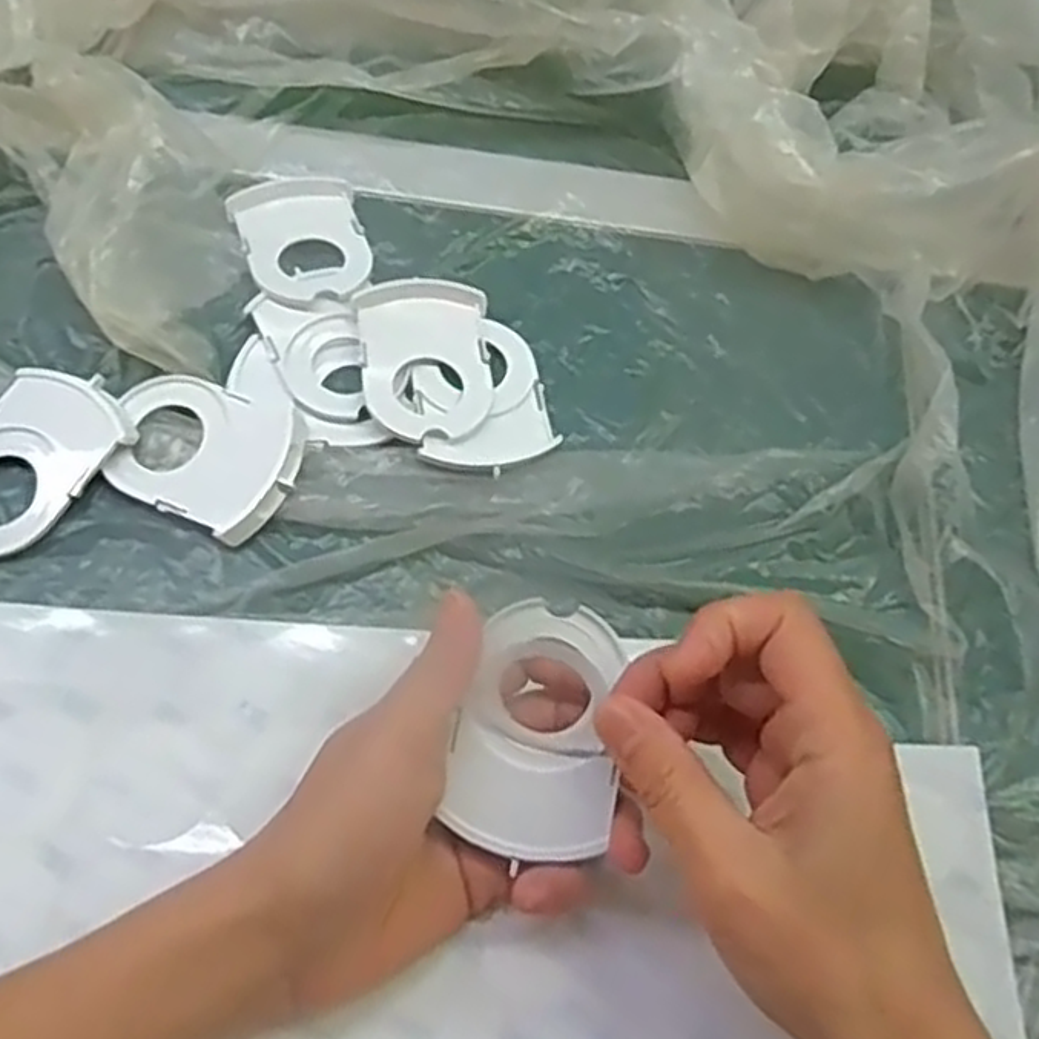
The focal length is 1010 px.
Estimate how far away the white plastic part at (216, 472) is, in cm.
40.2
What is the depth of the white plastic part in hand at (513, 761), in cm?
32.1
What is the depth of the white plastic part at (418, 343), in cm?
43.6
